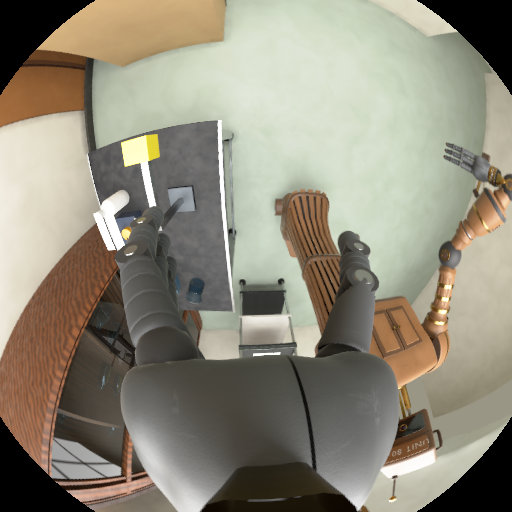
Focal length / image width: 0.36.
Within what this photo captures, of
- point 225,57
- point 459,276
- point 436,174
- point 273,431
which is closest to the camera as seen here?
point 273,431

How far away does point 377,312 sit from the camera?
0.487 metres

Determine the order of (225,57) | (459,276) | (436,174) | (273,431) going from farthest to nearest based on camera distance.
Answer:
(459,276) > (436,174) > (225,57) > (273,431)

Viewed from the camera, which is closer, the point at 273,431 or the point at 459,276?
the point at 273,431

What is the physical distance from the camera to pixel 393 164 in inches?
50.18

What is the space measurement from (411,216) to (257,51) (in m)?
2.345

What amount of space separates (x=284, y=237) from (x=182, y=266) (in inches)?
35.27

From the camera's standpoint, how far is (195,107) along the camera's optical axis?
1.001 metres

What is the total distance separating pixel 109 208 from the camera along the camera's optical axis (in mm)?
494

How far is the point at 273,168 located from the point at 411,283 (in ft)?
10.405

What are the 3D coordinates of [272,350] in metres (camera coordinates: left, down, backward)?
(-0.153, 0.874, -1.525)

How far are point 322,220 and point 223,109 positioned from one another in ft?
3.676

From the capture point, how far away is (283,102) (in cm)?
101.5

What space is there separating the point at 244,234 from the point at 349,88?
167.6 centimetres

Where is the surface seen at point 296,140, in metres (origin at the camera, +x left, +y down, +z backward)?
(-0.319, -0.910, -1.212)

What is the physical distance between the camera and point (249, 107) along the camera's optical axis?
103.9cm

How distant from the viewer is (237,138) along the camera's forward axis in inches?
46.95

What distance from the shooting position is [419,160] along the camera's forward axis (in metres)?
1.198

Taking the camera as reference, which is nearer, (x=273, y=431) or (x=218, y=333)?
(x=273, y=431)

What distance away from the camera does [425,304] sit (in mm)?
2544

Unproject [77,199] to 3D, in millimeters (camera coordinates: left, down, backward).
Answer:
(1562, -494, -988)

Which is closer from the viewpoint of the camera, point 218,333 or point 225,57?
point 225,57

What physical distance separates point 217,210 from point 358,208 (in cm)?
152.0
